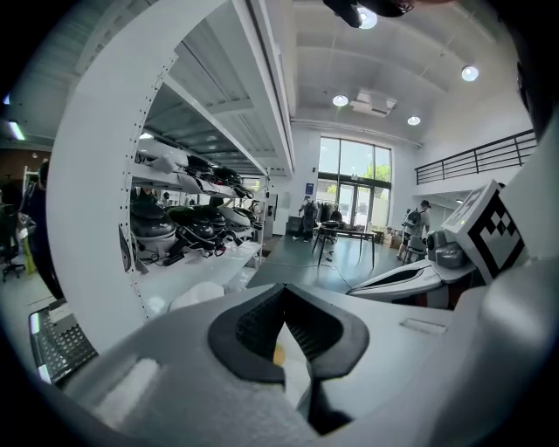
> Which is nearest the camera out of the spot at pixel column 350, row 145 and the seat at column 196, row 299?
the seat at column 196, row 299
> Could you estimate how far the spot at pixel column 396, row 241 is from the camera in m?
3.95 m
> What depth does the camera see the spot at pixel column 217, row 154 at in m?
1.30 m
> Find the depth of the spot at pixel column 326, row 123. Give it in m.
4.27 m
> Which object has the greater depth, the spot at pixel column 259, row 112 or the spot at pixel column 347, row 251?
the spot at pixel column 347, row 251
